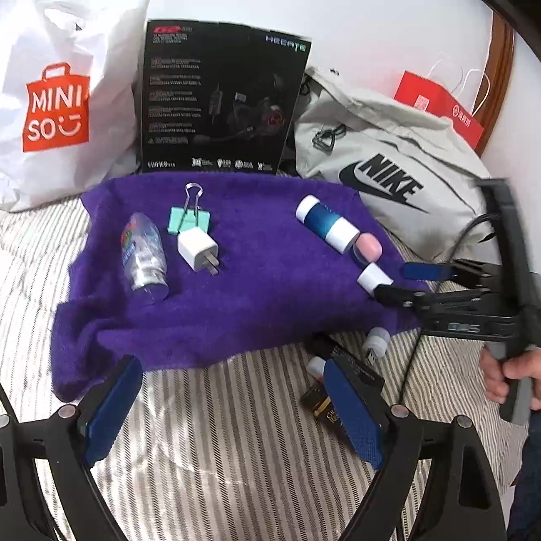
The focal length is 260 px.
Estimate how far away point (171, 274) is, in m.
0.23
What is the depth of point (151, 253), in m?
0.20
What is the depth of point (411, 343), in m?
0.23
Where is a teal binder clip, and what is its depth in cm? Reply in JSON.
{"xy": [189, 218], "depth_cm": 25.7}
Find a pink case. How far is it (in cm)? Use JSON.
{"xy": [368, 249], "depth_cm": 25.6}
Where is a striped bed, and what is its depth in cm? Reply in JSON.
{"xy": [217, 449], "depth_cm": 15.2}
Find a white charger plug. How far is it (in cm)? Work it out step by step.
Position in the image: (197, 249)
Endpoints: (187, 263), (212, 239)
Apparent span = sqrt((212 - 187)**2 + (263 - 239)**2) = 35 px
Physical span ~ 3.1 cm
Depth = focal length * physical span / apparent span = 260 * 3.1 / 35 = 23.0 cm
